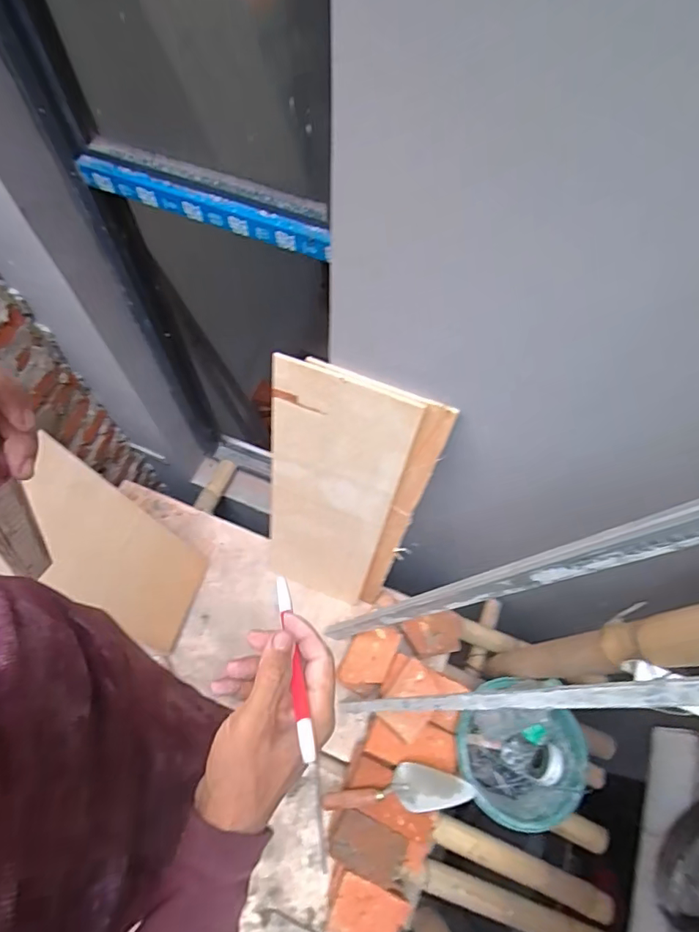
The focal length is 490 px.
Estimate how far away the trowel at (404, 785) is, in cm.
102.5
